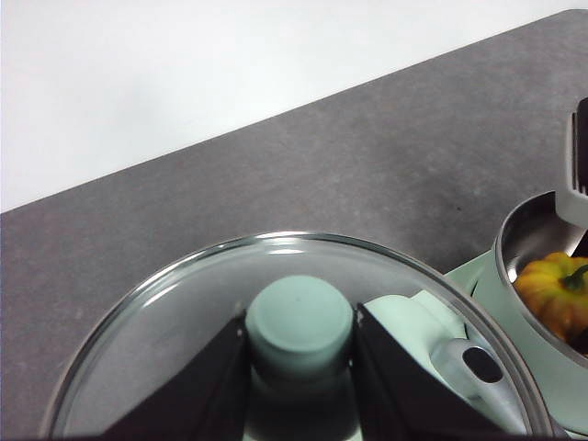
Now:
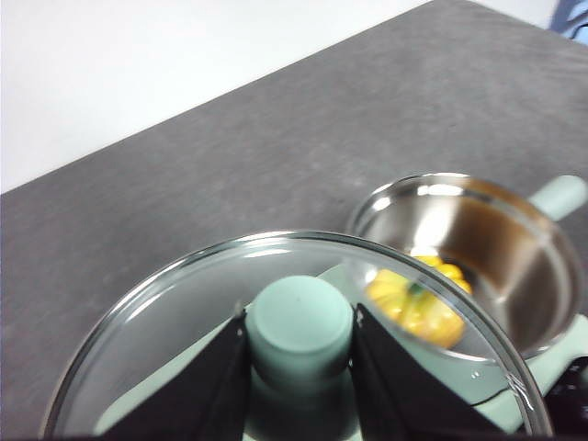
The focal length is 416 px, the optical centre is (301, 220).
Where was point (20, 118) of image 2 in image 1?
[165, 97]
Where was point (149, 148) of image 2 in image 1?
[269, 136]
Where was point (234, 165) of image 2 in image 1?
[350, 161]
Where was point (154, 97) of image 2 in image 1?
[279, 89]
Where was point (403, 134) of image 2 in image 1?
[528, 147]
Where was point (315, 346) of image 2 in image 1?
moved
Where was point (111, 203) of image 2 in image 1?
[234, 184]
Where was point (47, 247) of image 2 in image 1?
[177, 217]
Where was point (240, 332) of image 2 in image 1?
on the gripper
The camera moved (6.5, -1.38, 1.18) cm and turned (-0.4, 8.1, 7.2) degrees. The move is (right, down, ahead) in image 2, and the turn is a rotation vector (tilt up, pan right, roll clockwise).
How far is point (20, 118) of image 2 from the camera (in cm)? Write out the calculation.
Match in image 1: (165, 97)
Lens distortion: small
Without the rotation = (165, 97) rotated by (0.4, -8.1, -7.2) degrees = (80, 109)
Disparity in x = 80 - 20 = 60 px
Pixels from centre = 80 - 301 = -221 px
Depth = (focal length * move right - pixels from centre * move ahead) / disparity = (416 * 6.5 - (-221) * 1.18) / 60 = (2704 - (-260.78)) / 60 = 2964.78 / 60 = 49.4 cm
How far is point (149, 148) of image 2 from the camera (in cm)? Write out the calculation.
Match in image 1: (269, 136)
Lens distortion: small
Without the rotation = (269, 136) rotated by (0.4, -8.1, -7.2) degrees = (198, 140)
Disparity in x = 198 - 149 = 49 px
Pixels from centre = 198 - 301 = -103 px
Depth = (focal length * move right - pixels from centre * move ahead) / disparity = (416 * 6.5 - (-103) * 1.18) / 49 = (2704 - (-121.54)) / 49 = 2825.54 / 49 = 57.7 cm
